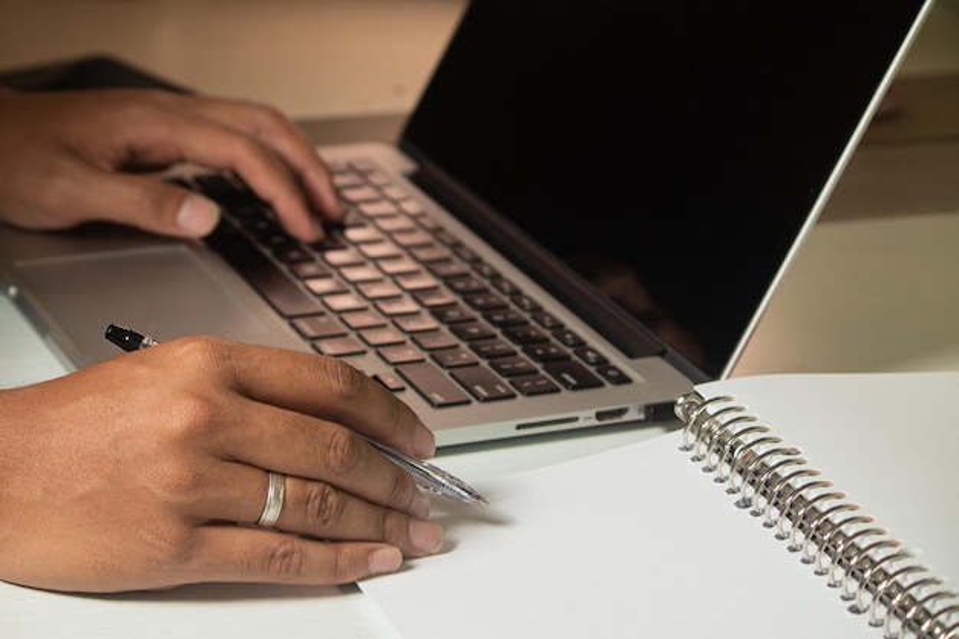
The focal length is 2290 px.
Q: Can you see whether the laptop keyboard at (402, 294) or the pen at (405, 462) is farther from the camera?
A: the laptop keyboard
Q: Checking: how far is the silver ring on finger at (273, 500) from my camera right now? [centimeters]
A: 76.3 cm
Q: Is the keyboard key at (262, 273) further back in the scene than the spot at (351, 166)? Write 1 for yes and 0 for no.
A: 0
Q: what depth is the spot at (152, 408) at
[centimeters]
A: 75.7 cm
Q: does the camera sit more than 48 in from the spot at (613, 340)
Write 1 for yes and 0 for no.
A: 0
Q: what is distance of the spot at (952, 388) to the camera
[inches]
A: 34.3 in
